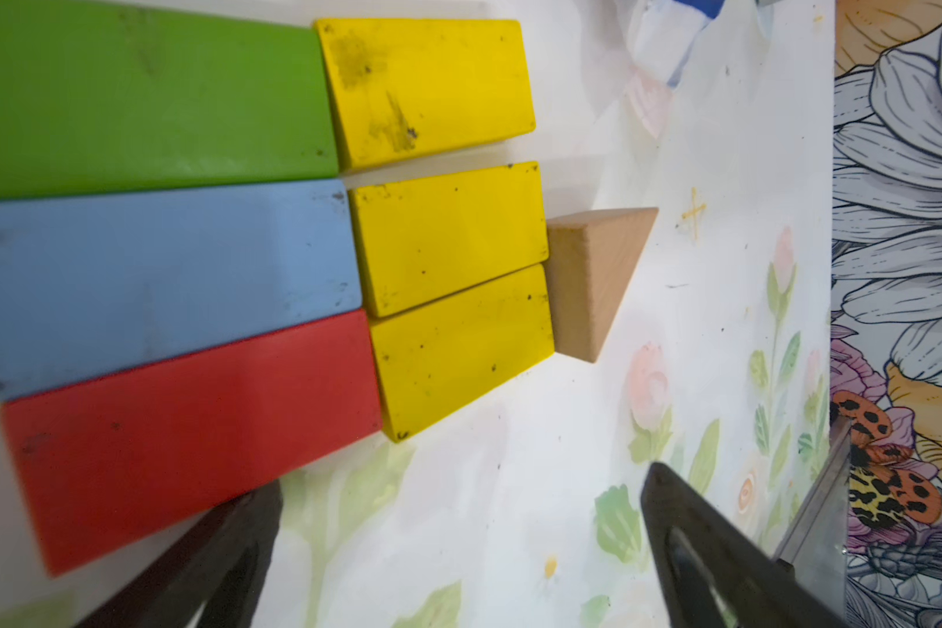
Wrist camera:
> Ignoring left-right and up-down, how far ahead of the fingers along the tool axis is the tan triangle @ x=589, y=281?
Approximately 4.2 centimeters.
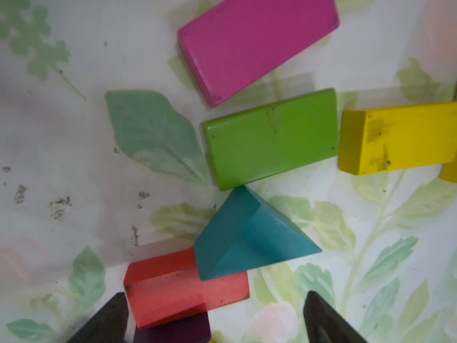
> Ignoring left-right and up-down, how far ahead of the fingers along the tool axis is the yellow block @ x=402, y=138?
Approximately 4.2 centimeters.
